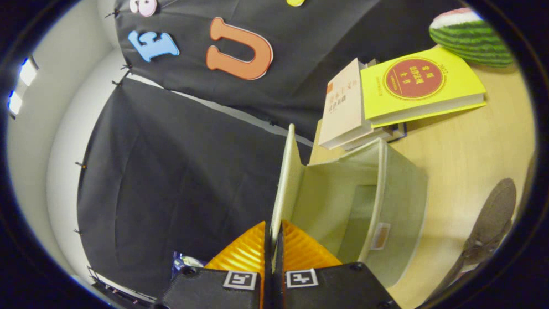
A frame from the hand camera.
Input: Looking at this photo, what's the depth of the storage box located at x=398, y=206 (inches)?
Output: 7.2
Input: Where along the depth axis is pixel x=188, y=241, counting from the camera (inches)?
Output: 33.8
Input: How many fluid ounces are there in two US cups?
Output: Two US cups hold 16 fluid ounces.
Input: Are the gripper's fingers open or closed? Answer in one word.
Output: Closed
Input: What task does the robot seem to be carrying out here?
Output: Handling a pale green box
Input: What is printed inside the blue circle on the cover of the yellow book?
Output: The circle on the yellow book's cover is red, not blue, and it has light-coloured writing in it.
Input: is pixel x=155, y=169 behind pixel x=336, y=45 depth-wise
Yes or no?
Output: Yes.
